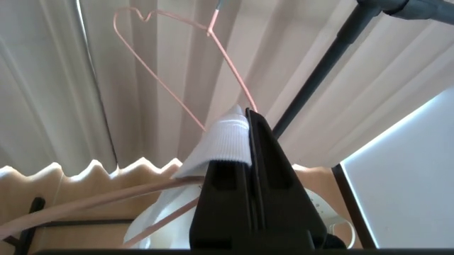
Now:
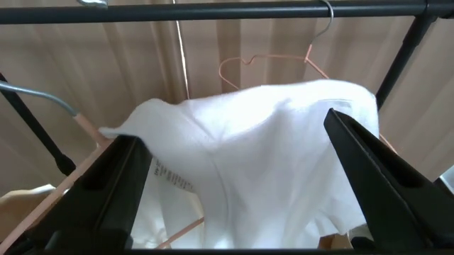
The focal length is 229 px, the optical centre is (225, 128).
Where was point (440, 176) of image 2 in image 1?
[340, 161]
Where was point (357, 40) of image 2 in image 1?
[297, 21]
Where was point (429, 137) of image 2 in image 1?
[341, 131]
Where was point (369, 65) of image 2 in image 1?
[303, 52]
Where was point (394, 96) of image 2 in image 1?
[320, 89]
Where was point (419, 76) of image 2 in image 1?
[346, 73]
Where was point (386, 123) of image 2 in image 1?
[309, 114]
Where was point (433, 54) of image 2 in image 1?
[362, 53]
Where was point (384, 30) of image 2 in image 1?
[324, 16]
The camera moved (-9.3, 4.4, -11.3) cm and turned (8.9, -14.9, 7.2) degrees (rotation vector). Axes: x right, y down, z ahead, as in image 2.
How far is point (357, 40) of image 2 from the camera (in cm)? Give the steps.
Match in image 1: (297, 21)
Lens distortion: small
Without the rotation = (297, 21) rotated by (-8.9, 14.9, -7.2) degrees = (349, 40)
Parallax in x = 349 − 357 = -8 px, too small to triangulate
Estimated depth ≈ 74.3 cm
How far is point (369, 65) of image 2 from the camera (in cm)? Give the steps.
Match in image 1: (303, 52)
Lens distortion: small
Without the rotation = (303, 52) rotated by (-8.9, 14.9, -7.2) degrees = (363, 69)
Parallax in x = 363 − 369 = -6 px, too small to triangulate
Estimated depth ≈ 80.6 cm
